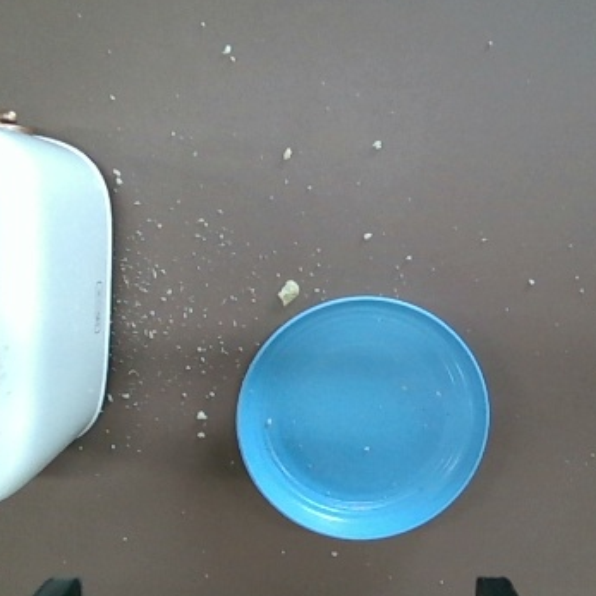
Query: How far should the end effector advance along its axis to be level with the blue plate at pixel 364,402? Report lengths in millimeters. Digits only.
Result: 372
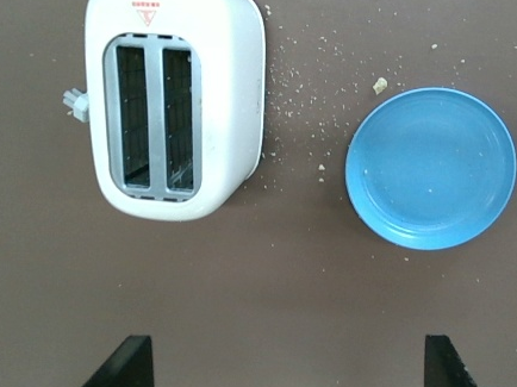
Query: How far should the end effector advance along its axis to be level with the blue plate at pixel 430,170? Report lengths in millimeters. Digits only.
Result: 400
